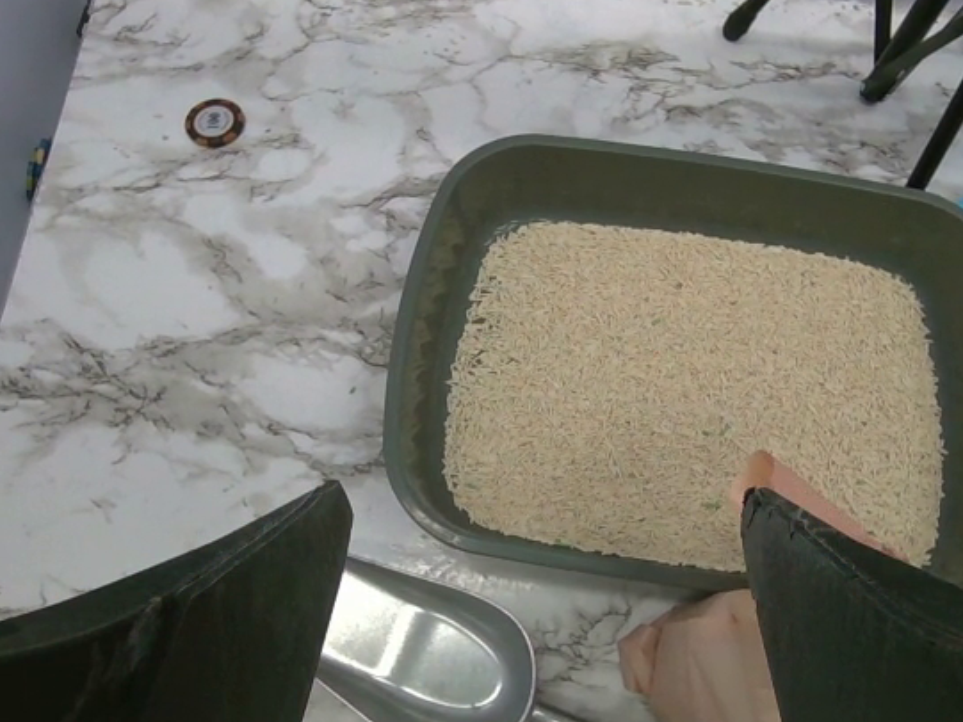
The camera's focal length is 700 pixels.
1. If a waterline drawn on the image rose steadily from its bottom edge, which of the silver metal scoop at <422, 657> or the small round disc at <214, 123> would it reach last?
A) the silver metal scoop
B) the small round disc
B)
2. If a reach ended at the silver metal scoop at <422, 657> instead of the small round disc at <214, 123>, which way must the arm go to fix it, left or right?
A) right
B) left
B)
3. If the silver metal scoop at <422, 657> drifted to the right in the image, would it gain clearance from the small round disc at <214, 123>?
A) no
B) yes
B)
